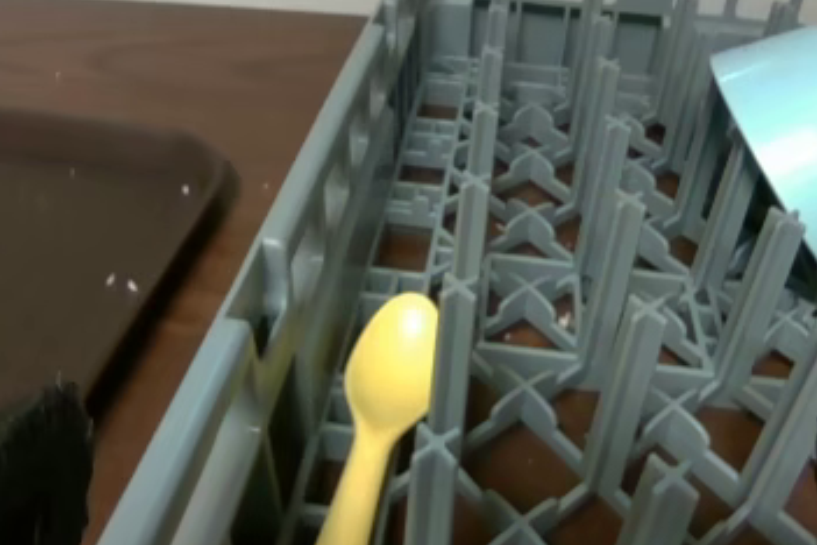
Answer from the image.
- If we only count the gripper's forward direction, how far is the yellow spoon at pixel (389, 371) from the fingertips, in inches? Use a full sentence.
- Looking down the gripper's axis, the fingertips are behind the yellow spoon at pixel (389, 371) by 5.1 in.
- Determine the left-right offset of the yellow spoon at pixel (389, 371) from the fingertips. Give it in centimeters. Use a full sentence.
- The left/right displacement of the yellow spoon at pixel (389, 371) relative to the tool tip is 2.0 cm to the left.
